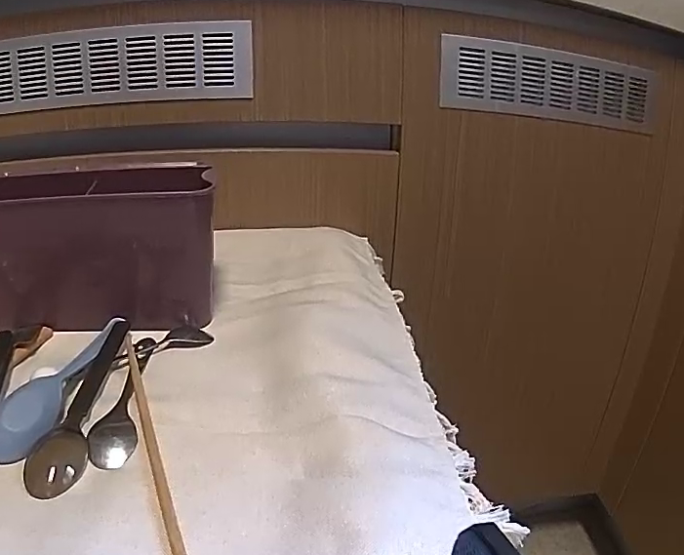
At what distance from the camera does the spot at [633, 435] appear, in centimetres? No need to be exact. The depth is 81 cm.
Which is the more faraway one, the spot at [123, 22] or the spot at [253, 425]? The spot at [123, 22] is the farther one.
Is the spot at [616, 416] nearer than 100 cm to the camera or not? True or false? True.
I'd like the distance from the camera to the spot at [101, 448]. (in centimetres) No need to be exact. 29 cm.
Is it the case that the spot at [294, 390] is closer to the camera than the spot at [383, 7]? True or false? True.
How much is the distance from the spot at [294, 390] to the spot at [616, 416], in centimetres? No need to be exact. Around 66 cm.
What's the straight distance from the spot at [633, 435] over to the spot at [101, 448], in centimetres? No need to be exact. roughly 78 cm
